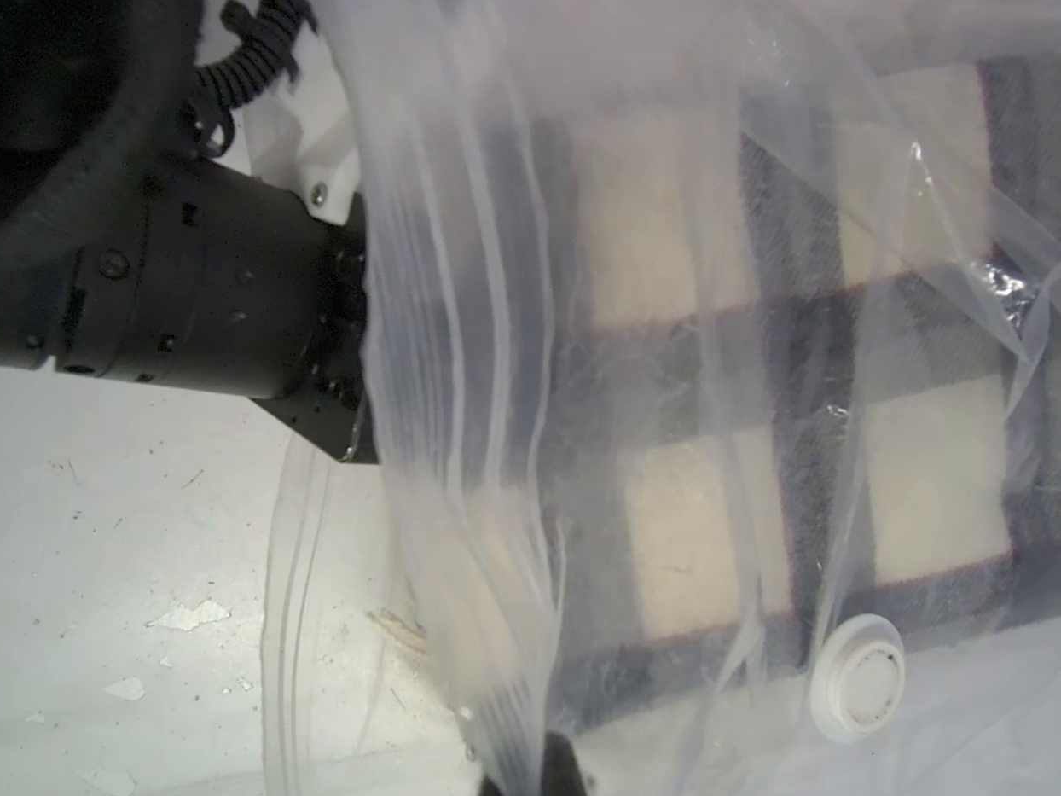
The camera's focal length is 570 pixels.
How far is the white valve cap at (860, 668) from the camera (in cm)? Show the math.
Actual size ≈ 6.0 cm
Endpoints: (843, 742), (873, 614)
Size in the image = √((873 - 843)² + (742 - 614)²) = 131 px
Depth = focal length × actual size / size in the image = 570 × 6.0 / 131 = 26.1 cm
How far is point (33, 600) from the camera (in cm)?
27.7
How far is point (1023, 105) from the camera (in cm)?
25.1
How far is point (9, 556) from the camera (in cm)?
27.5
